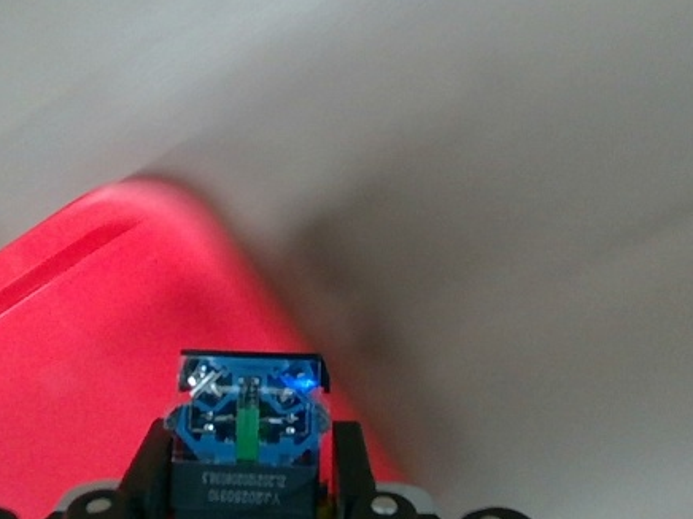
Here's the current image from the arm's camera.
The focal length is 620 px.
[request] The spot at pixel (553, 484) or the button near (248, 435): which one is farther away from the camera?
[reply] spot at pixel (553, 484)
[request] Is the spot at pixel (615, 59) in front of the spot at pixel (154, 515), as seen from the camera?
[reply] no
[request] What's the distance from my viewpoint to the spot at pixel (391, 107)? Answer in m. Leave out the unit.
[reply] 0.25
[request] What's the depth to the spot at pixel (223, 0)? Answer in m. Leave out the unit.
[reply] 0.23
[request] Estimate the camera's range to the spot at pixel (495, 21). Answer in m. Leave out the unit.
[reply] 0.24
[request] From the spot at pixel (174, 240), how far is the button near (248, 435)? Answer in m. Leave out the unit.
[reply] 0.13
